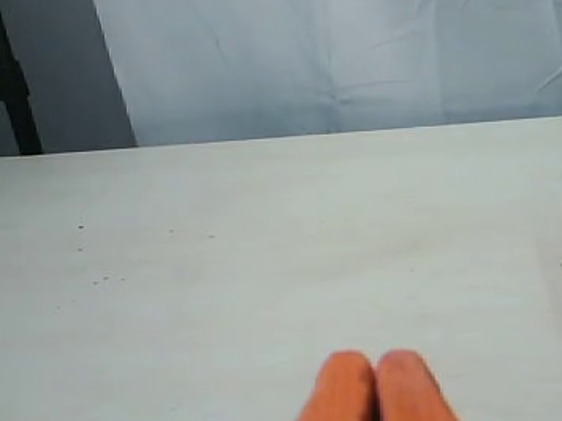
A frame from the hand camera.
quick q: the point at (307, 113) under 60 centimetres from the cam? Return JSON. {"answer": false}
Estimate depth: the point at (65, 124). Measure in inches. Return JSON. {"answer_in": 33.2}
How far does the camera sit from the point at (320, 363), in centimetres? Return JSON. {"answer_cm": 43.3}
